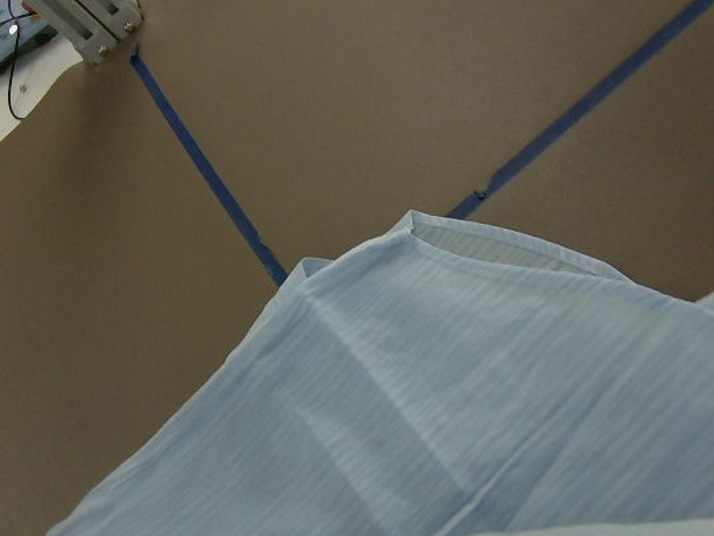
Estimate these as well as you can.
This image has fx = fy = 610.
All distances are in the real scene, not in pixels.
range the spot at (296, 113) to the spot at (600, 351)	270 millimetres
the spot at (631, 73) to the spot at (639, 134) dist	42 millimetres
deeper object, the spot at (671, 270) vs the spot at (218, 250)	the spot at (218, 250)
